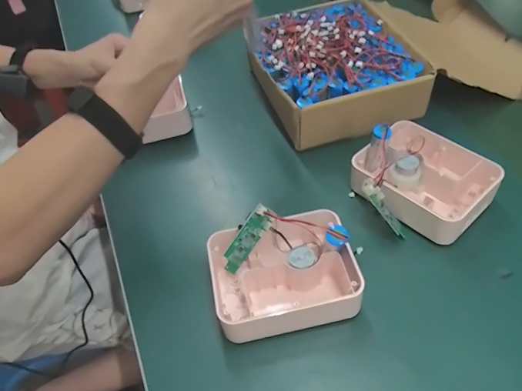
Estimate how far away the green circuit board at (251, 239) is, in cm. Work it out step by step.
Endpoints: (267, 209), (224, 268)
Actual size ≈ 7.0 cm
Size in pixels = √((267 - 224)² + (268 - 209)²) = 73 px
Focal length ≈ 460 px
Distance = focal length × actual size / size in pixels = 460 × 7.0 / 73 = 44.1 cm
